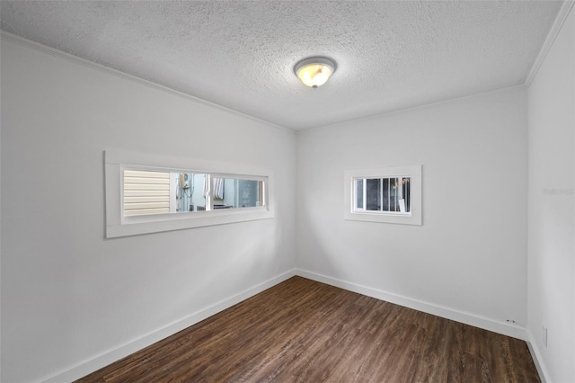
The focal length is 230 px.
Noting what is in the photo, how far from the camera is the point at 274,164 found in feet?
12.1

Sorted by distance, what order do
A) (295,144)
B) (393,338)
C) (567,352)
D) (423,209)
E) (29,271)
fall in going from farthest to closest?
(295,144) → (423,209) → (393,338) → (29,271) → (567,352)

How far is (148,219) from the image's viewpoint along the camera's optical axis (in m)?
2.30

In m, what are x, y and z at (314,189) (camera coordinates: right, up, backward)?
(0.46, 0.04, -3.90)

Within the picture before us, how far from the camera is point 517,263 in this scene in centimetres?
235

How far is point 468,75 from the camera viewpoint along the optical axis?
215 cm

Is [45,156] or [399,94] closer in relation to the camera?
[45,156]

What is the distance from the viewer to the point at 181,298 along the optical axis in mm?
2496

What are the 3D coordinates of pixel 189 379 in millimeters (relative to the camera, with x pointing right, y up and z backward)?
(-776, -1485, -1833)

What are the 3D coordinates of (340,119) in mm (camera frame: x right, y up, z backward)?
(776, 1068, -3432)

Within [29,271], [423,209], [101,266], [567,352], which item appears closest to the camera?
[567,352]

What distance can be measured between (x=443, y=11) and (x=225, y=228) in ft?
9.16

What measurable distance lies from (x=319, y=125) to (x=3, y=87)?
330cm

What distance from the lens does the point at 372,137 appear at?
3.28 metres

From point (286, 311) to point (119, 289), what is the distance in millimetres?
1796

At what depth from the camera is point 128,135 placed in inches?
84.0

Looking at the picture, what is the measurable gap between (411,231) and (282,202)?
1.92 m

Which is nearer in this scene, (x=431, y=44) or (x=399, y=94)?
(x=431, y=44)

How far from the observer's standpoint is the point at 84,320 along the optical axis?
6.17 ft

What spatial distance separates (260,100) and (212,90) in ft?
1.77

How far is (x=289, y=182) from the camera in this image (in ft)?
13.2

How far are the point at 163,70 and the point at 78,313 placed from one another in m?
2.13

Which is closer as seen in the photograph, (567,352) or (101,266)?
(567,352)
